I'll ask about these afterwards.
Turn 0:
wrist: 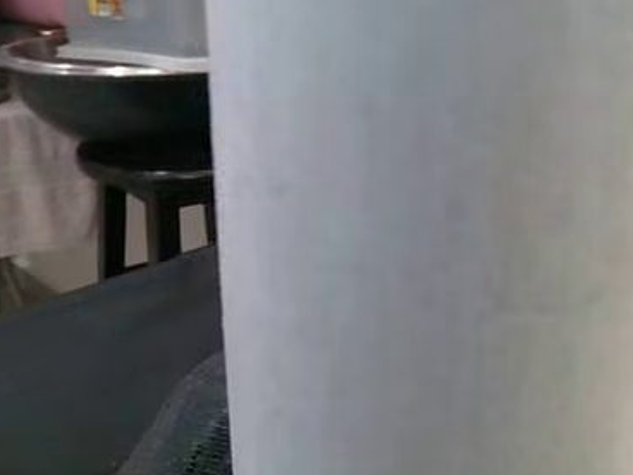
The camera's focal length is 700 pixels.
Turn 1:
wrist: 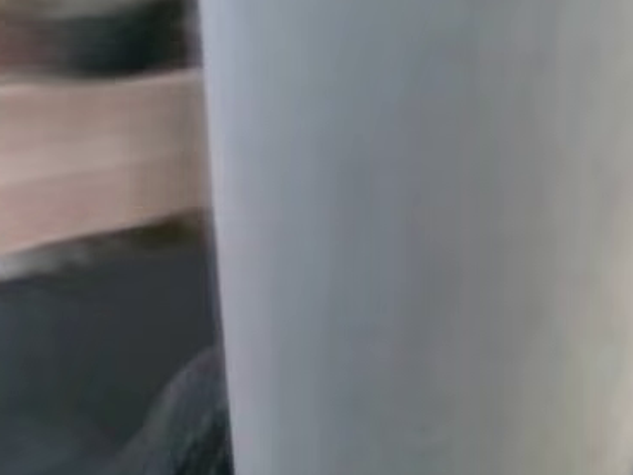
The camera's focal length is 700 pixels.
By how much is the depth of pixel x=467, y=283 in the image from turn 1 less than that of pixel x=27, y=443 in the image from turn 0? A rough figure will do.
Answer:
0.24 meters.
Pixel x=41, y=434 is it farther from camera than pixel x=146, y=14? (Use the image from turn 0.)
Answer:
No.
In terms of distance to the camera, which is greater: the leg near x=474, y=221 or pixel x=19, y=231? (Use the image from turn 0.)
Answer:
Pixel x=19, y=231.
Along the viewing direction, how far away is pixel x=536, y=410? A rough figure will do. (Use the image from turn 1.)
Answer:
0.05 meters.
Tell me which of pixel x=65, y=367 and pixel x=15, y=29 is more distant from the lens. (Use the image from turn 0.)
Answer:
Pixel x=15, y=29.
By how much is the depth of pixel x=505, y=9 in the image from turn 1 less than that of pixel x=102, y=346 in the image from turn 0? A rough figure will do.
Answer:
0.31 meters.
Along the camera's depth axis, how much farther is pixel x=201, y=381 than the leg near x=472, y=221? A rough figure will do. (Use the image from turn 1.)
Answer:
0.02 meters.
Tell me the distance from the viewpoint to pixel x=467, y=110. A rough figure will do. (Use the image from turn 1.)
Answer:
0.05 meters.
